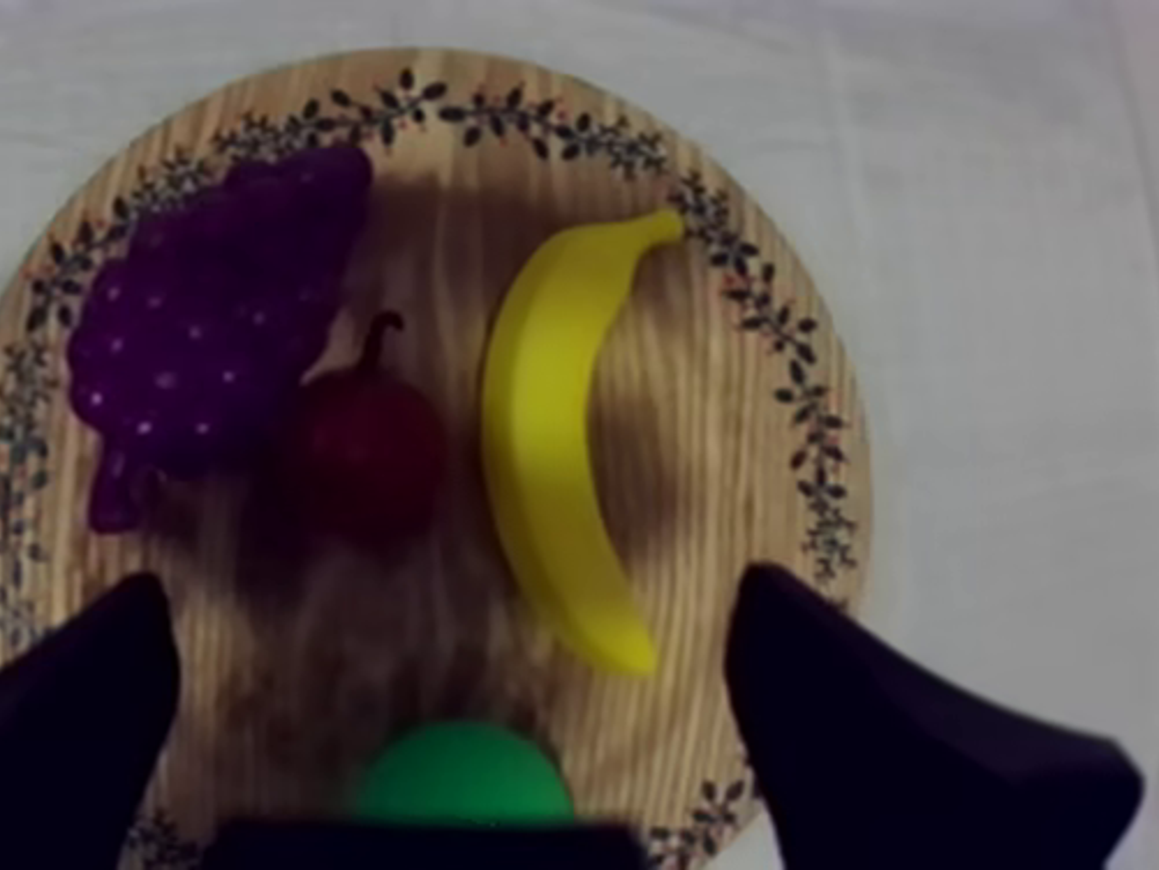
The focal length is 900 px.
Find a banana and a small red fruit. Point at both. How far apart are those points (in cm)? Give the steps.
Banana: at (558, 440), depth ≈ 25.3 cm
Small red fruit: at (366, 452), depth ≈ 23.6 cm
Difference in the image plane ≈ 5.2 cm
Depth difference = 25.3 - 23.6 = 1.7 cm
Distance = √(difference in the image plane² + depth difference²) = √(5.2² + 1.7²) = 5.5 cm
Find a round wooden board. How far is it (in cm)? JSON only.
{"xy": [815, 394], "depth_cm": 29.6}
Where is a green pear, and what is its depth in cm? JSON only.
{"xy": [461, 783], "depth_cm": 22.9}
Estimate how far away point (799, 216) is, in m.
0.306
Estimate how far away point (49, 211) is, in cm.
25.9
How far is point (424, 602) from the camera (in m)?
0.280
